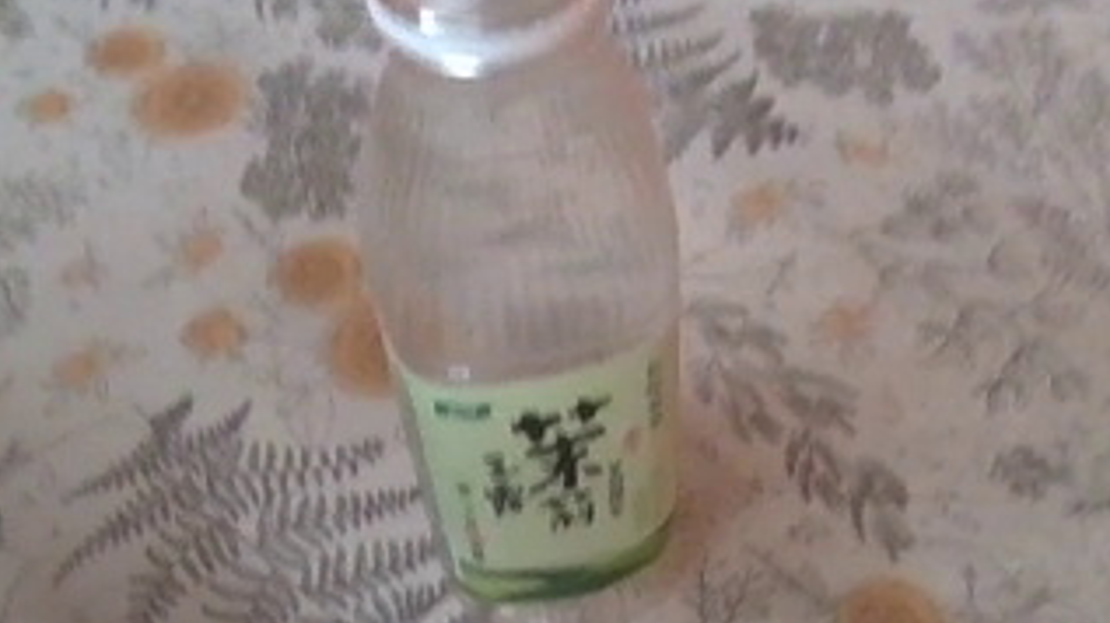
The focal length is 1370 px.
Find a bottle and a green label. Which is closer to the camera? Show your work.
Bottle: at (523, 239), depth ~ 24.7 cm
Green label: at (551, 477), depth ~ 29.2 cm
Comparison: 24.7 < 29.2
Closer: bottle
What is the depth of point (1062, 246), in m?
0.434
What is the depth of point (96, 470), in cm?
40.5
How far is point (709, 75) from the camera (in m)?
0.491
